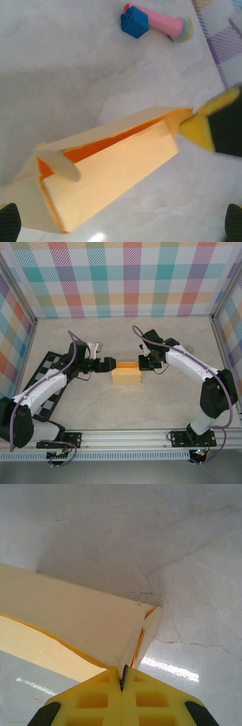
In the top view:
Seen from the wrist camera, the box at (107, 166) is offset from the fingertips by 0.011 metres to the left.
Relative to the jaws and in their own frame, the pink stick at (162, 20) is 0.083 metres to the right, 0.084 metres up and 0.415 metres forward.
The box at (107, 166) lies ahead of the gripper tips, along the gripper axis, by 0.076 metres.
